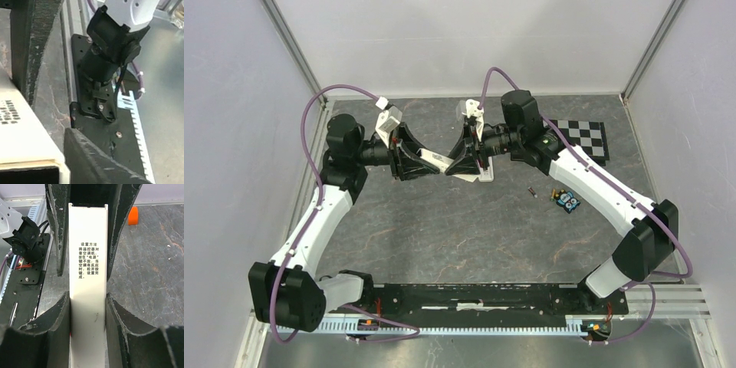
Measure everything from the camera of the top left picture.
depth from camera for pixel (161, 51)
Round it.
84 cm
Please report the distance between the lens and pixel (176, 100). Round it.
75 cm
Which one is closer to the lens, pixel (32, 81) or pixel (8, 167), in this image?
pixel (8, 167)
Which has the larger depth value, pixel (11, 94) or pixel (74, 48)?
pixel (74, 48)
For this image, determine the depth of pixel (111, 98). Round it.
66 cm
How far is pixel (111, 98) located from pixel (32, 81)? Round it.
50 cm
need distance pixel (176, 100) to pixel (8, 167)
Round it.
69 cm
